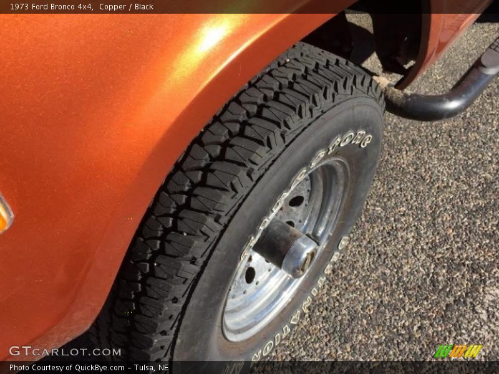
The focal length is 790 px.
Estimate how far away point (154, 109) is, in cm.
124.9
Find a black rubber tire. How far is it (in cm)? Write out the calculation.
Location: (236, 207)
Opposite edges: (126, 357), (348, 63)
Span in the image = sqrt((348 - 126)**2 + (357 - 63)**2) = 368 px
True span ~ 68.0 cm
Distance from the camera = focal length * true span / span in the image = 790 * 68.0 / 368 = 146.0 cm
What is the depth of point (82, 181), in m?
1.241
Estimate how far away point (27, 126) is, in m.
1.186
